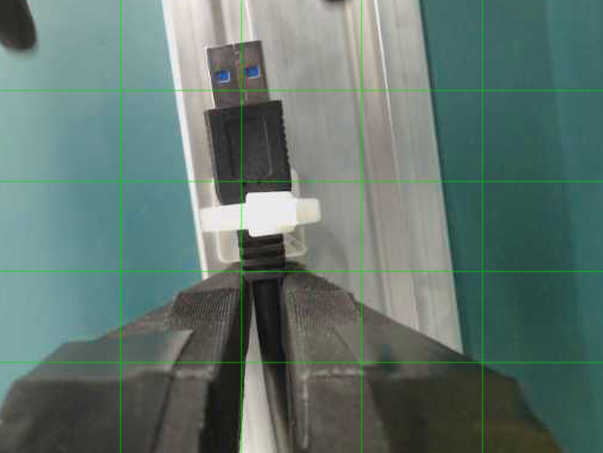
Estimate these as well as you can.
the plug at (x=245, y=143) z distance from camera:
0.152 metres
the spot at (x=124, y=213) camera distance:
0.210 metres
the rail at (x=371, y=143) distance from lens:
0.204 metres
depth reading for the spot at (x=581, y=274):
0.222 metres
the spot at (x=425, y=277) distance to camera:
0.204 metres
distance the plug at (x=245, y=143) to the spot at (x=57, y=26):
0.086 metres
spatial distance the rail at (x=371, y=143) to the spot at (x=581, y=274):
0.073 metres
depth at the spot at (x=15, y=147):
0.206 metres
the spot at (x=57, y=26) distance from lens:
0.207 metres
